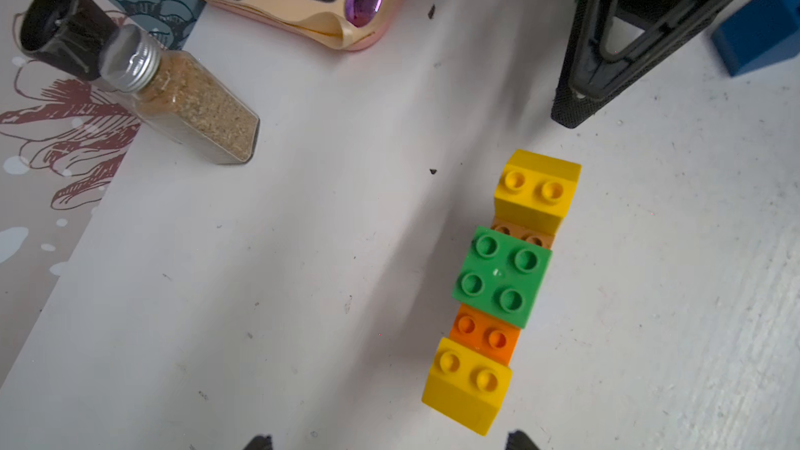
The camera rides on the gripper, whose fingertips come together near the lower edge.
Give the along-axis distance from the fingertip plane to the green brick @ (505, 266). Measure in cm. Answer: 6.0
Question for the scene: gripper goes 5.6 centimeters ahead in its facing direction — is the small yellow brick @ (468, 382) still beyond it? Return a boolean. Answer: False
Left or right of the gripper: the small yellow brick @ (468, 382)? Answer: right
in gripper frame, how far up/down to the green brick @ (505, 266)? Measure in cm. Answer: 2.1 up
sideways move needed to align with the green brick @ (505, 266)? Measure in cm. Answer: 4.9 right
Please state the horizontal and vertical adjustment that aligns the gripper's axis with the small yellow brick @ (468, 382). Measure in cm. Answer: 3.5 right, 2.0 down
